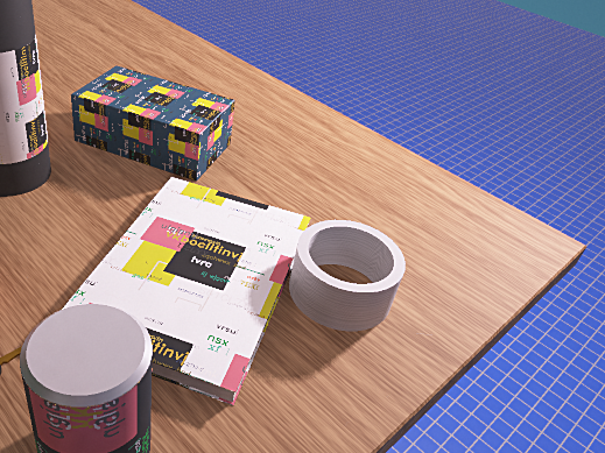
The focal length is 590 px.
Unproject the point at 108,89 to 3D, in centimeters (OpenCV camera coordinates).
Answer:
(-22.4, -16.0, 66.6)

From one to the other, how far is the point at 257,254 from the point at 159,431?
19.3 cm

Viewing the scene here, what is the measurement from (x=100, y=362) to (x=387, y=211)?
0.420 meters

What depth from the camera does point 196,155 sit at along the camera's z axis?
637 millimetres

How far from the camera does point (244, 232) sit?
1.887ft

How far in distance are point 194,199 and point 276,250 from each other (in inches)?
4.28

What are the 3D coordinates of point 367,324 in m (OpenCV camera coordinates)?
(0.056, 0.085, 0.523)

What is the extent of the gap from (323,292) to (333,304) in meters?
0.013

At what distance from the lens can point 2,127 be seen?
535 millimetres

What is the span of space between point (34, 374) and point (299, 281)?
260 mm

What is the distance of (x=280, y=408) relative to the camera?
1.471ft

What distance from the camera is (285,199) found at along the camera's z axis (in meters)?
0.659

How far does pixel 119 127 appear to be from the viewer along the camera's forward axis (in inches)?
25.52

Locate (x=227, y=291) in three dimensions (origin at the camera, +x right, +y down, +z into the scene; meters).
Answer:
(-0.065, 0.057, 0.509)

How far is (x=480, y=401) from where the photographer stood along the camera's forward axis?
1651 millimetres

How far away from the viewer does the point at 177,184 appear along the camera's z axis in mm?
618

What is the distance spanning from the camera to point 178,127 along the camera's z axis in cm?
62.4
